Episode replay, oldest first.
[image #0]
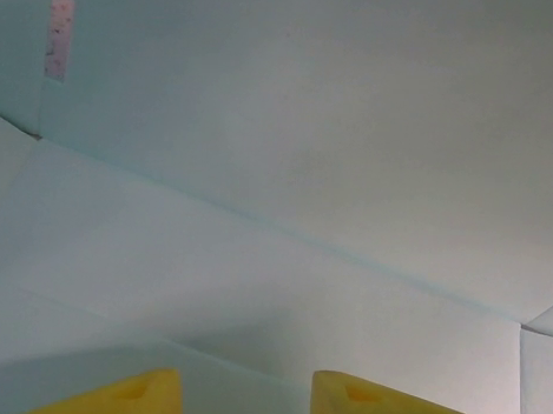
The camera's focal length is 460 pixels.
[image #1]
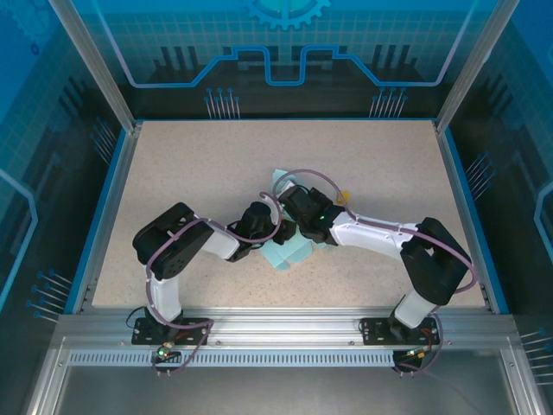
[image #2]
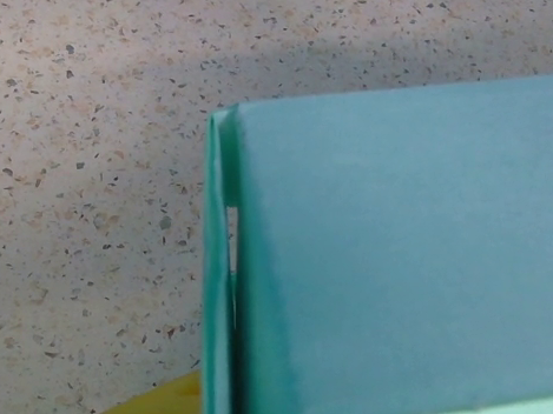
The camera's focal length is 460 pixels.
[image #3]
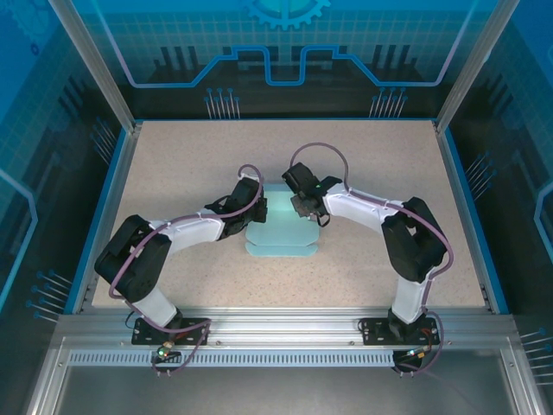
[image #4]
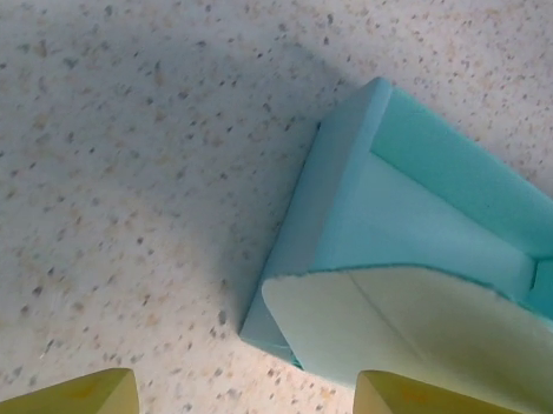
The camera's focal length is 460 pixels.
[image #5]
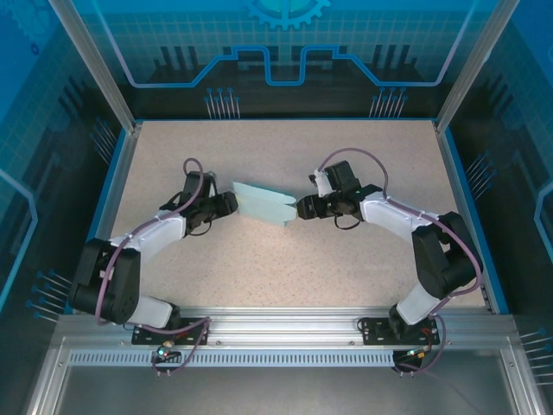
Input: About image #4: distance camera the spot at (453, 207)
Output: 22.9 centimetres.
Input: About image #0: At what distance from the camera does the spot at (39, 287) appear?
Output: Approximately 10.2 centimetres.
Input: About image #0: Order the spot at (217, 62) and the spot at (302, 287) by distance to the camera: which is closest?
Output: The spot at (217, 62) is closer.
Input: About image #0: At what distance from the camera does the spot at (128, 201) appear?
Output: Its depth is about 12.0 centimetres.
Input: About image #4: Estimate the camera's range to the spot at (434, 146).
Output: About 19.6 centimetres.
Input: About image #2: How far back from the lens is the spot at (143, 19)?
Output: The spot at (143, 19) sits about 19.4 centimetres away.
